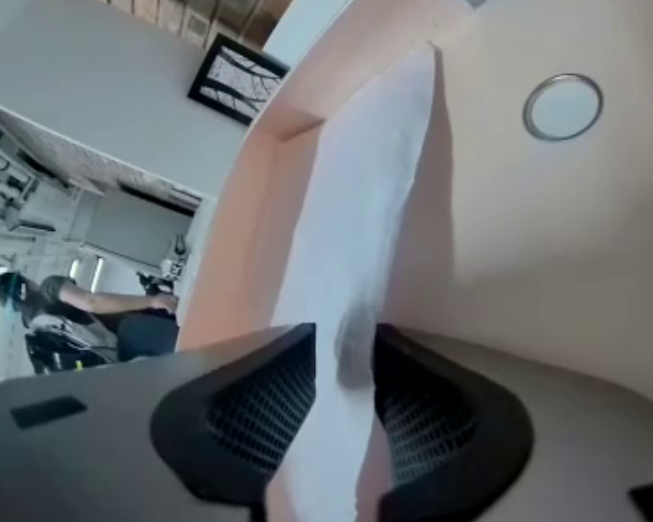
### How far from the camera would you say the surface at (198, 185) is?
It's 0.388 m away.

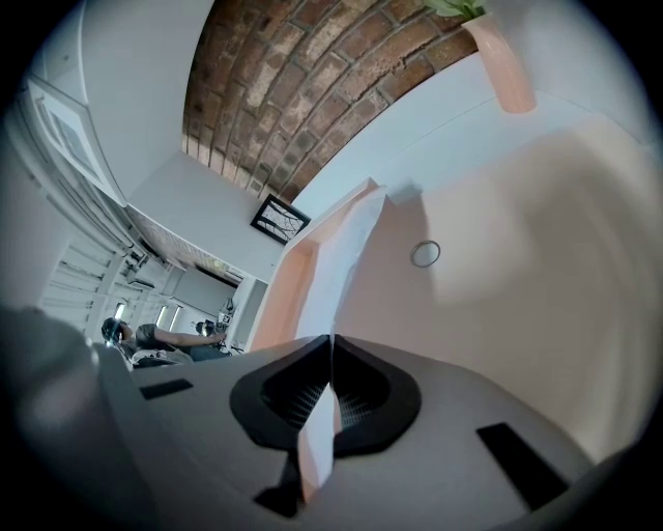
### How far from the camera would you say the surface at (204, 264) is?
It's 1.750 m away.

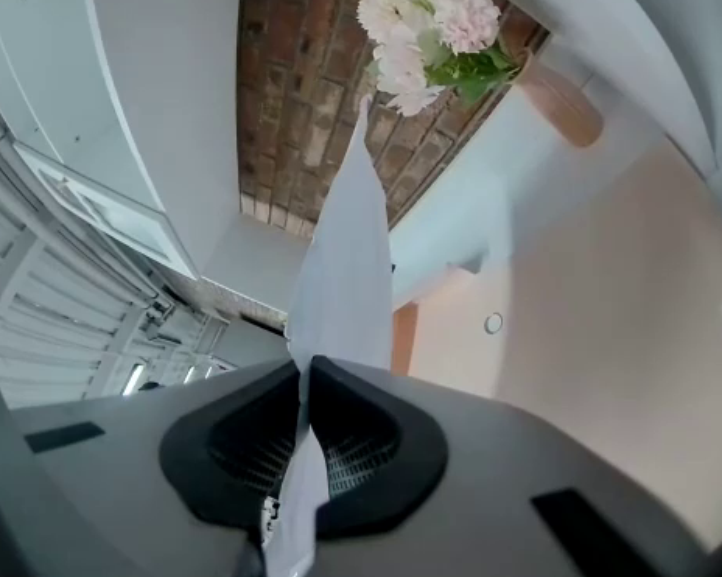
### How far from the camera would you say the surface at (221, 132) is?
It's 0.346 m away.

